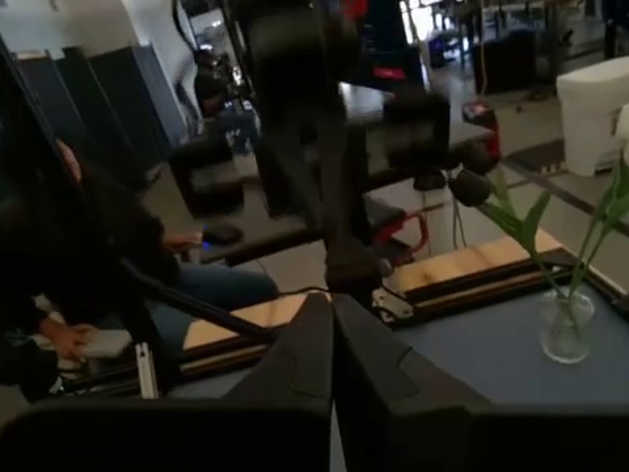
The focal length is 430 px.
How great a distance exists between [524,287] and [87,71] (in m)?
4.256

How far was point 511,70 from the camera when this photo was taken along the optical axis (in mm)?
4502

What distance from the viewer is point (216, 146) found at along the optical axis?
0.289 m

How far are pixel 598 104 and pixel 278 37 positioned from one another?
293.5 cm

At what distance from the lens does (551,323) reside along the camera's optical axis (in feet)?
1.992

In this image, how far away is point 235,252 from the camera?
1.043 metres

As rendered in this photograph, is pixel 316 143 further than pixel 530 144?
No

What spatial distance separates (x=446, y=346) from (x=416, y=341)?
0.047 m

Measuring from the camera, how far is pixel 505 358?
0.626 m

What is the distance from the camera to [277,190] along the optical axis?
279mm

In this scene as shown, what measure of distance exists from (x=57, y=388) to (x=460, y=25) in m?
4.796

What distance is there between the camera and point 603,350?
598mm

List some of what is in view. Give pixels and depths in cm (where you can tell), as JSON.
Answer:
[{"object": "seated person", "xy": [92, 262], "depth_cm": 61.1}, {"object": "clear vase", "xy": [566, 327]}]

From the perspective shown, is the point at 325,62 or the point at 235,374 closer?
the point at 325,62

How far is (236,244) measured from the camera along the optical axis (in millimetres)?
1053

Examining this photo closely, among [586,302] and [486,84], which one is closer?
[586,302]

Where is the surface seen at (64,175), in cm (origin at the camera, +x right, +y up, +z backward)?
(-34.0, 8.3, -55.7)

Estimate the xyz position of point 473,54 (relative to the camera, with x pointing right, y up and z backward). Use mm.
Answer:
(1634, 1873, -4479)
